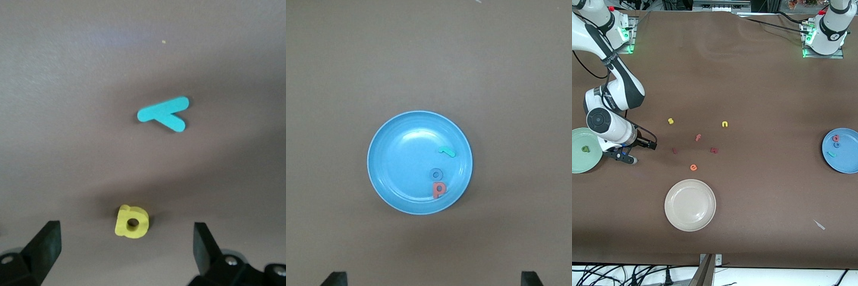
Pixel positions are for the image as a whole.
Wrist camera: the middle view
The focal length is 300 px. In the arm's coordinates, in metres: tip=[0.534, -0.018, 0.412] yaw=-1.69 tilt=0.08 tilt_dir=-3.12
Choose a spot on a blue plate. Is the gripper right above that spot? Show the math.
Blue plate: at (391, 170)
Going straight down, the gripper lands at: (445, 162)
Gap right in the image ≈ -0.107 m
Gap up in the image ≈ -0.015 m
Image right, in the arm's axes = (cos(yaw), sin(yaw)) = (cos(-1.69), sin(-1.69)) = (-0.119, -0.993)
Image up, in the arm's axes = (-sin(yaw), cos(yaw)) = (0.993, -0.119)
Move = gap right · image right + gap up · image up = -0.107 · (-0.119, -0.993) + (-0.015) · (0.993, -0.119) = (-0.002, 0.108) m
New position = tip + move = (0.534, -0.018) + (-0.002, 0.108) = (0.532, 0.090) m
Length of the move = √((-0.002)² + 0.108²) = 0.108 m
Lined up (within 0.02 m)? 0.108 ≥ 0.02, so no
